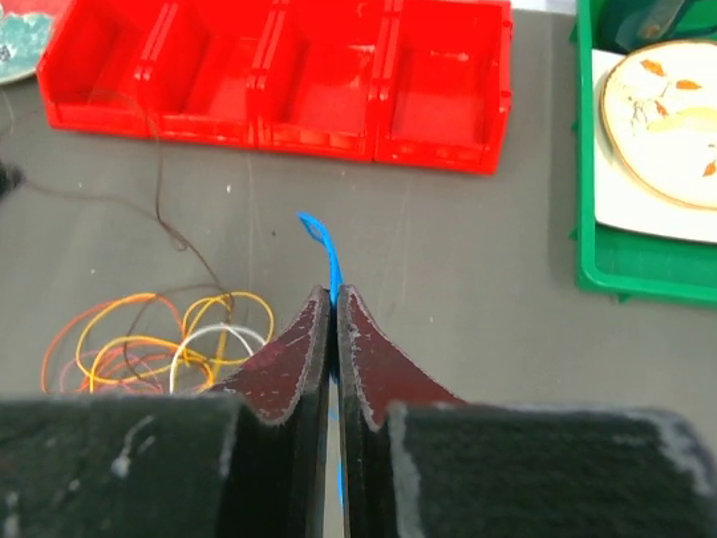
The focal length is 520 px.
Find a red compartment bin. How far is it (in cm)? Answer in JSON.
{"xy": [444, 93], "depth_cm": 58.4}
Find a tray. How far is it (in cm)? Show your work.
Location: (137, 73)
Edges: (47, 51), (509, 88)
Span in the image = √((509 − 47)² + (88 − 51)²) = 463 px
Real span ≈ 48.1 cm
Depth = focal length × real span ÷ span in the image = 520 × 48.1 ÷ 463 = 54.0 cm
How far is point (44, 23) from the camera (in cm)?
66.7
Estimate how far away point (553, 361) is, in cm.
46.0
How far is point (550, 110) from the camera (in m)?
0.568
